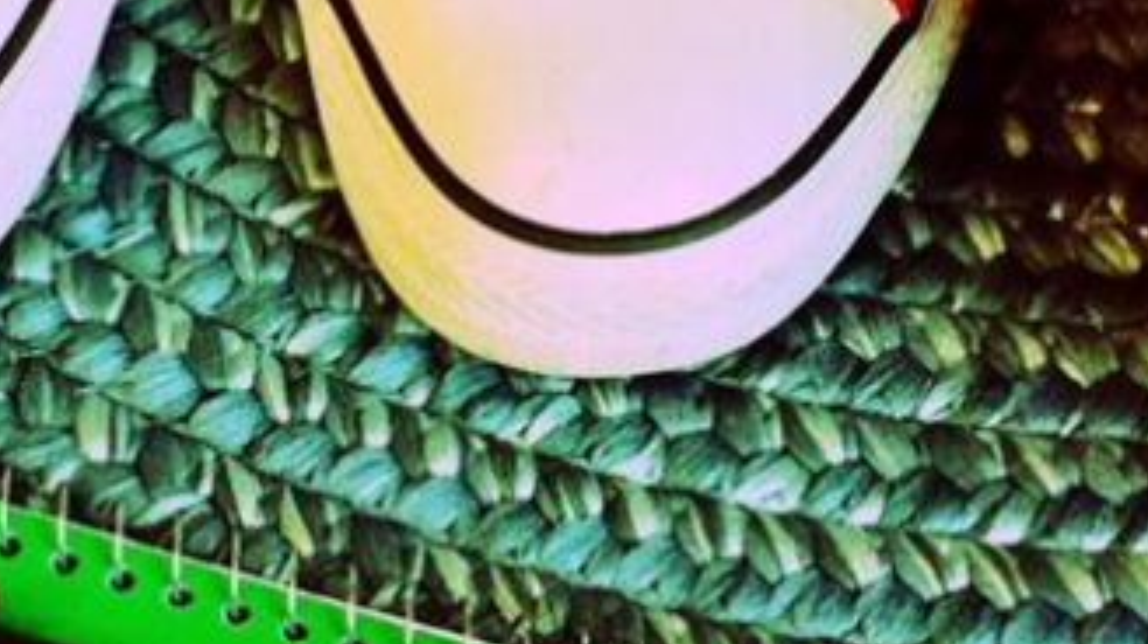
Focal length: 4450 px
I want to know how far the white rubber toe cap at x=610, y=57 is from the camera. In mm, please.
585
